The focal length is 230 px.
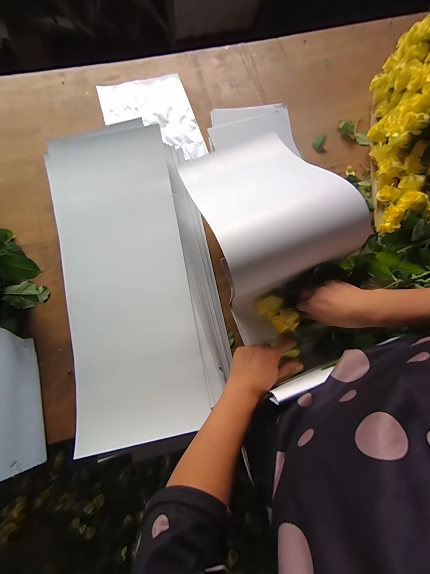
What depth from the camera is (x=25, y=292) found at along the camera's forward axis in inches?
16.57

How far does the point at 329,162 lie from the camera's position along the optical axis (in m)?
0.58

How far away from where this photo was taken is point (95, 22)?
4.598ft

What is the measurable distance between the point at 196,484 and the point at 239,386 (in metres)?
0.12

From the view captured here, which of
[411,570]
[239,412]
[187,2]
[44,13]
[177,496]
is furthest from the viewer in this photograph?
[187,2]

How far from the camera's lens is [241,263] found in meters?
0.31

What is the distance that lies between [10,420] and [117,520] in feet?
3.50

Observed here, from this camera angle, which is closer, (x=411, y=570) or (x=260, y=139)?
(x=411, y=570)

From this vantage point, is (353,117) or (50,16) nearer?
(353,117)

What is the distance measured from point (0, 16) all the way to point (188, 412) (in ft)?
7.26

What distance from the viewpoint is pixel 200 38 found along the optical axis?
69.17 inches

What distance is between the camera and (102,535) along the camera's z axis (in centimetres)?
104.8

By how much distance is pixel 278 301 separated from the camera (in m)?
0.39

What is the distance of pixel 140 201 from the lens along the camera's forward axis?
0.49 metres

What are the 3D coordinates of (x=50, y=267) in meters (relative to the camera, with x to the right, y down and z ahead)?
(-0.347, -0.041, 0.493)

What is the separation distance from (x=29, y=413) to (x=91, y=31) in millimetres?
2107

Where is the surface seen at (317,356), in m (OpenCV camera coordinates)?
(0.175, 0.118, 0.400)

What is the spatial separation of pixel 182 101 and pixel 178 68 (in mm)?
124

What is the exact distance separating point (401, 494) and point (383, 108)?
808 millimetres

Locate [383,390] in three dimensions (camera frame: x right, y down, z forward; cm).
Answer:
(13.9, 8.5, 19.2)

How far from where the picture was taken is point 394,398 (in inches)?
7.05

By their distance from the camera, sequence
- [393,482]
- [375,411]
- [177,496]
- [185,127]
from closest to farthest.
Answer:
[393,482], [375,411], [177,496], [185,127]

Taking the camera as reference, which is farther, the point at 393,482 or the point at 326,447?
the point at 326,447
